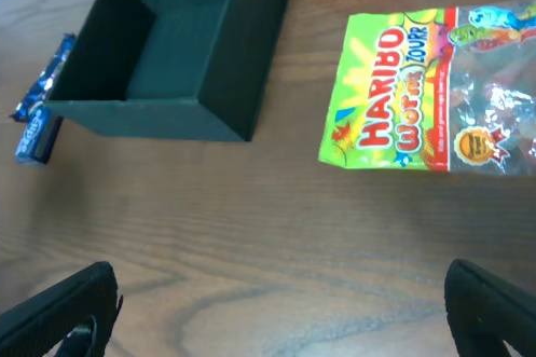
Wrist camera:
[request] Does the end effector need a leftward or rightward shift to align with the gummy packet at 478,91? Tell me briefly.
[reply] Confirmed: right.
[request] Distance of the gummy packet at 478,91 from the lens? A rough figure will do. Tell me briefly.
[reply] About 227 mm from the camera.
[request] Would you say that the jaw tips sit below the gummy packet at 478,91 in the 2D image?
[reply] Yes.
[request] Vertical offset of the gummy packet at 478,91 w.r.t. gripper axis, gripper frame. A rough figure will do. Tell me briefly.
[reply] A correction of 19 mm up.
